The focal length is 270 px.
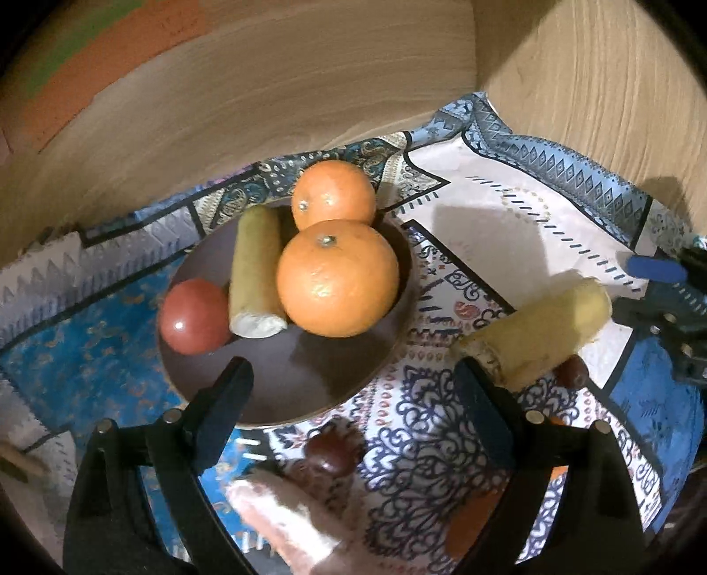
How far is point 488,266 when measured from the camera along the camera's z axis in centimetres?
18.1

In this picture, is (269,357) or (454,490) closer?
(454,490)

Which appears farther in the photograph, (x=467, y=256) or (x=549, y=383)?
(x=467, y=256)

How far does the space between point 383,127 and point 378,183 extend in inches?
3.11

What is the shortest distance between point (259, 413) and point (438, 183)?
25.8cm

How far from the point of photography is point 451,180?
25.7cm

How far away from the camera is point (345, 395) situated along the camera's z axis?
12.4 cm

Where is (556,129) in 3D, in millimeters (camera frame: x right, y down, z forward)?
(237, -182, 210)

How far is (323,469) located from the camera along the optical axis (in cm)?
11.0

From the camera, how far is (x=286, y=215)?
0.227 m

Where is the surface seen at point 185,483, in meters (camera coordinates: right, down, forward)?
(-0.039, 0.046, 0.041)

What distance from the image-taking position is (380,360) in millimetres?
133

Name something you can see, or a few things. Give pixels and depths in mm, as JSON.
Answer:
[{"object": "yellow cob", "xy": [539, 336], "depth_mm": 102}, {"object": "greenish cob", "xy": [254, 270], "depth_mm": 159}, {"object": "patterned cloth", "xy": [508, 212], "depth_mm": 210}, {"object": "dark plate", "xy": [309, 381], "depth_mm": 143}, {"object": "red tomato", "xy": [195, 316], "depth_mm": 137}]

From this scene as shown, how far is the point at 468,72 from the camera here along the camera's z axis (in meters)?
0.259

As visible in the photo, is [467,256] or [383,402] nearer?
[383,402]

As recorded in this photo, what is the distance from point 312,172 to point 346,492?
0.631 feet

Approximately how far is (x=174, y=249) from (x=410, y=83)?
0.320 m

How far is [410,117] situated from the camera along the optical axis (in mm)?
288
